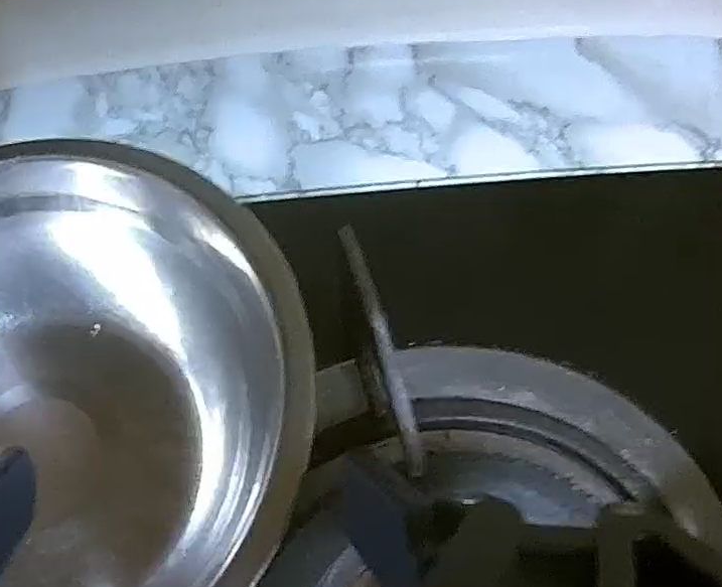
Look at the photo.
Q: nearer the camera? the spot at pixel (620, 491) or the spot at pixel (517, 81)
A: the spot at pixel (620, 491)
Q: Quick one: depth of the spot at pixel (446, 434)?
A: 225 mm
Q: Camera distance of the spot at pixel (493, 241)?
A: 276 mm
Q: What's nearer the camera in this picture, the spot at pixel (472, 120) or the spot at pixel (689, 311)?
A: the spot at pixel (689, 311)
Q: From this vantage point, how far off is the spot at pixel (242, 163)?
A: 303 mm
